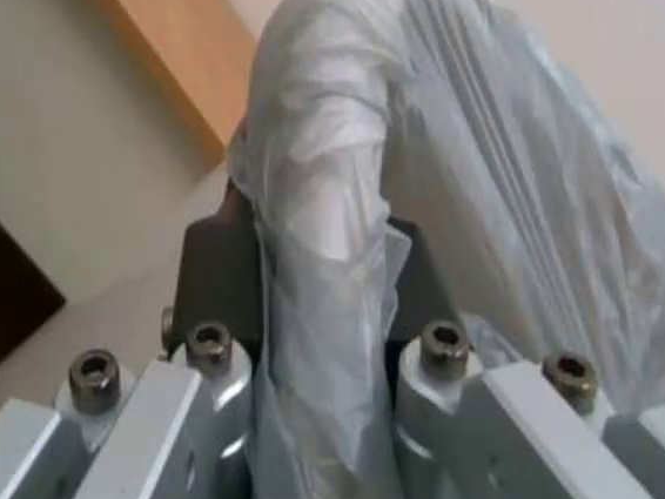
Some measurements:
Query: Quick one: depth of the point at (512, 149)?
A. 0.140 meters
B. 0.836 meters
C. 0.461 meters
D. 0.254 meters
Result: A.
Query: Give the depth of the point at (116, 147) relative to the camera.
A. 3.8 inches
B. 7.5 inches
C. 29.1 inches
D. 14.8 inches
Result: D.
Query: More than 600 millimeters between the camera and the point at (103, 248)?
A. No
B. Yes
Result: A.
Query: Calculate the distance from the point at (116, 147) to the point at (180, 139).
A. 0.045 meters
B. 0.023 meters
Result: A.
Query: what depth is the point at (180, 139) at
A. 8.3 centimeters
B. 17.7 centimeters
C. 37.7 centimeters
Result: C.
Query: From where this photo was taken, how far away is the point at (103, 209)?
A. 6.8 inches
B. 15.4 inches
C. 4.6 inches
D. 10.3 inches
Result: B.
